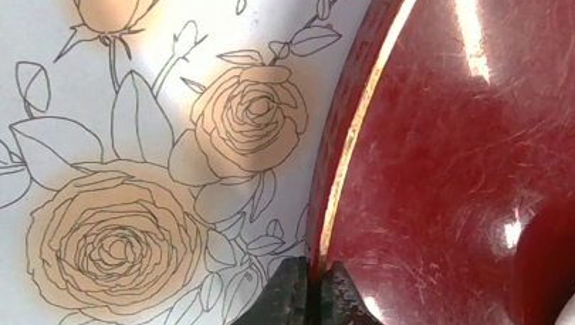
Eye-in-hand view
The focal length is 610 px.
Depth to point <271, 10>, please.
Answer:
Roughly 0.131 m.
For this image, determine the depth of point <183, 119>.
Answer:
Point <183, 119> sits about 0.133 m away.
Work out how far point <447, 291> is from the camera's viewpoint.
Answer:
About 0.171 m from the camera.
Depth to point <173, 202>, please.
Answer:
Close to 0.139 m.
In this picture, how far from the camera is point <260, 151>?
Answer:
It's roughly 0.142 m from the lens.
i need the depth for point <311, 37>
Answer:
Somewhere near 0.136 m.
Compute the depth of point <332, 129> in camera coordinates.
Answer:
It's roughly 0.134 m from the lens.
